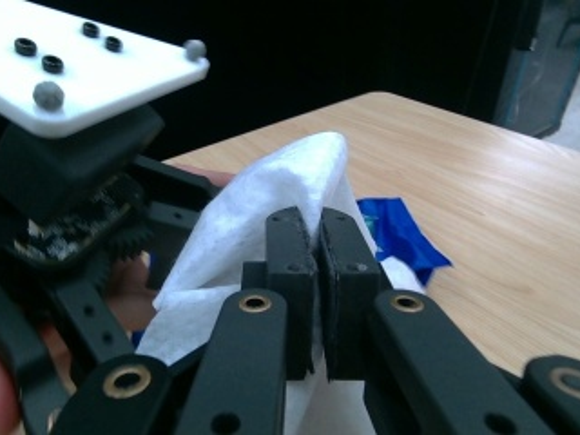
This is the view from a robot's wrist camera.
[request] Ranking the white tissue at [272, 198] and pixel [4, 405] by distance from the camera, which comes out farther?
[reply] white tissue at [272, 198]
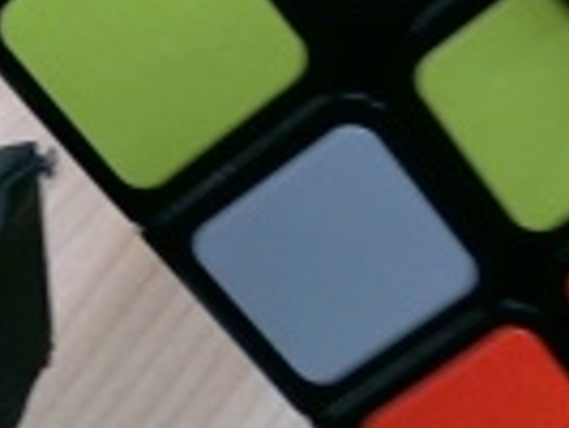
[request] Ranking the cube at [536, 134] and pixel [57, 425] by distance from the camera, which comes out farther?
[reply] pixel [57, 425]
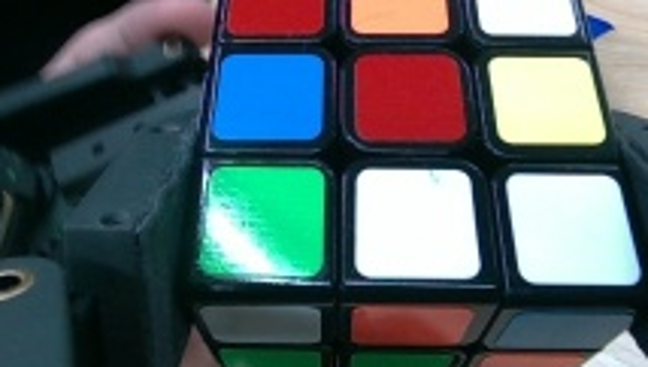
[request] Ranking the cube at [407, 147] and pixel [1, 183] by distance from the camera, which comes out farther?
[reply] pixel [1, 183]
